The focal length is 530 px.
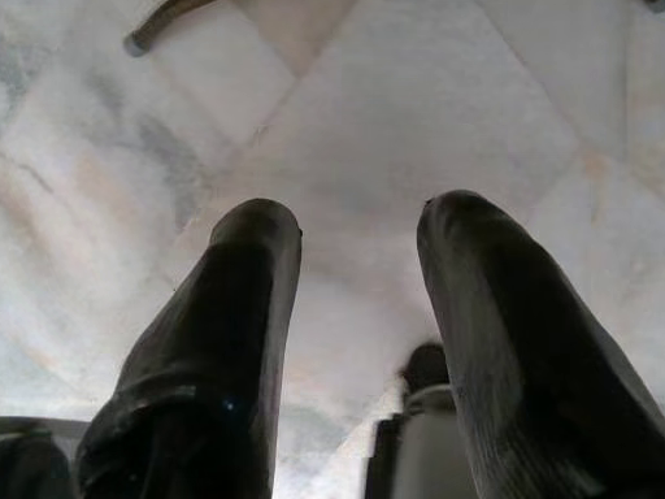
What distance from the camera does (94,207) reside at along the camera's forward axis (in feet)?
2.287

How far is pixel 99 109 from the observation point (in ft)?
2.297

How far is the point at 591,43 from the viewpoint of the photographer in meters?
0.632

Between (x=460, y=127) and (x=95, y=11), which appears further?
(x=95, y=11)

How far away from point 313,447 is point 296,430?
0.098 feet

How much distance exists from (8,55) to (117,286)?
13.78 inches

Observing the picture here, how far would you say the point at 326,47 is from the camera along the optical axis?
66.4cm

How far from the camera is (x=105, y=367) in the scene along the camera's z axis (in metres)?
0.694

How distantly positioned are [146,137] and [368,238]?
0.320 m

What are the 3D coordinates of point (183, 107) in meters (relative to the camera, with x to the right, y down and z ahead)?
(-0.194, -0.184, 0.685)

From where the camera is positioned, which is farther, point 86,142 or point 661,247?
point 86,142

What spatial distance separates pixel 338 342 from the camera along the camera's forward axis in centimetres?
64.9

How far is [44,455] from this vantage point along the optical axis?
34.4 cm

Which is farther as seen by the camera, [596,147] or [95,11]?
[95,11]

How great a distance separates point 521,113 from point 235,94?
0.358 meters

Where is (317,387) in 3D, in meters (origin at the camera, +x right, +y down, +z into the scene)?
(-0.020, 0.173, 0.651)

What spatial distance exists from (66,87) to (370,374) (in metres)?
0.552

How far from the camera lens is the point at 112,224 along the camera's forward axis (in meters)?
0.694

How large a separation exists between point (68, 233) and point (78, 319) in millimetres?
115

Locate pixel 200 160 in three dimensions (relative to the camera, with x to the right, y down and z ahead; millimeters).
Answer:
(-171, -114, 679)

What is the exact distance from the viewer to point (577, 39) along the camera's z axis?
2.078ft
